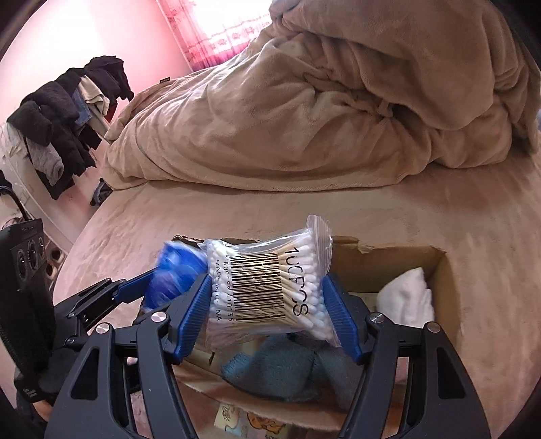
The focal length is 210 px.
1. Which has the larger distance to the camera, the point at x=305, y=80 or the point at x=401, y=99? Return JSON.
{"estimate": "point at x=305, y=80"}
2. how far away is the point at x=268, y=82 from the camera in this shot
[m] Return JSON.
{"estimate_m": 0.228}
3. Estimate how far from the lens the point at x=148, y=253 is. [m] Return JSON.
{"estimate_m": 0.317}
